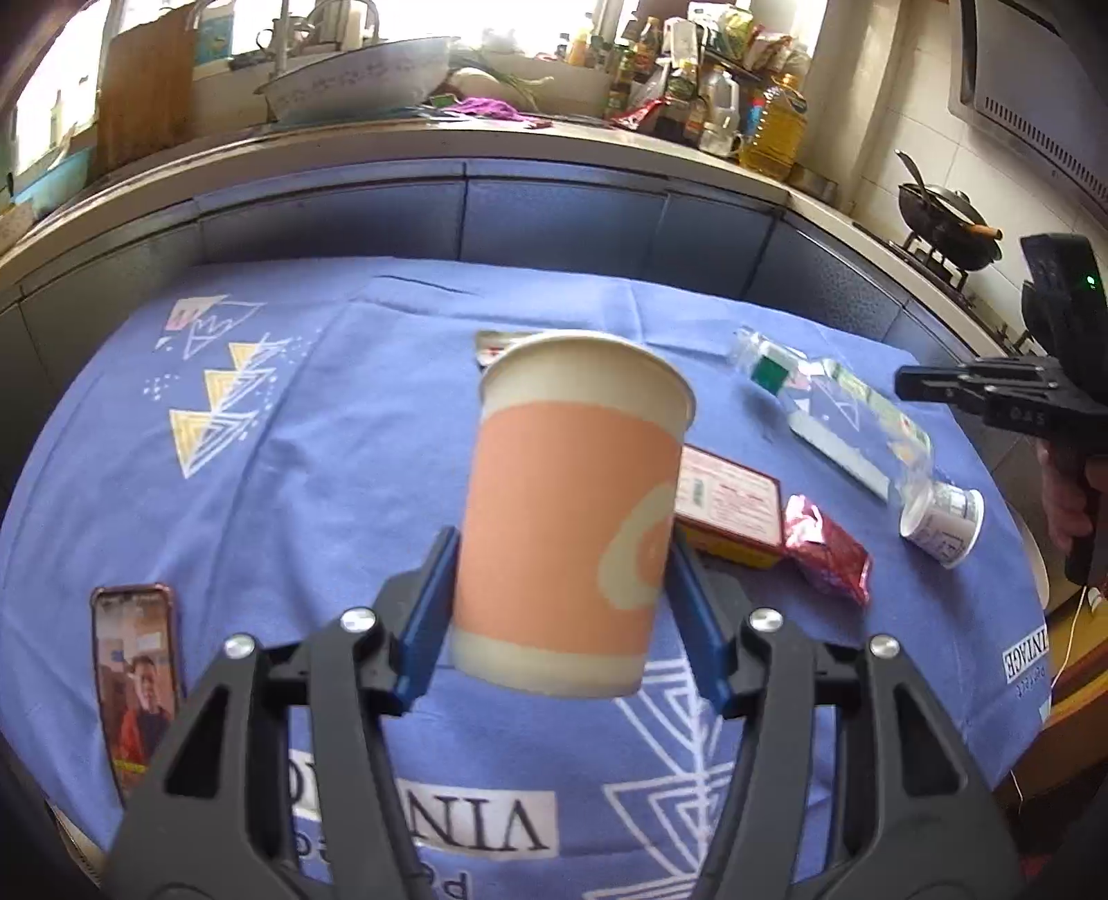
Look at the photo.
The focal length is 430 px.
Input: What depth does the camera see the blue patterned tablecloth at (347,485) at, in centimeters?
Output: 21.4 cm
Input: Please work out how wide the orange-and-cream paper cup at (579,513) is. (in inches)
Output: 2.0 in
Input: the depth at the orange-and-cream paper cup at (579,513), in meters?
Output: 0.089 m
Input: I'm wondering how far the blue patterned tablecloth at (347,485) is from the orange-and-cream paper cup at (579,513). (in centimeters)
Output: 17.5 cm
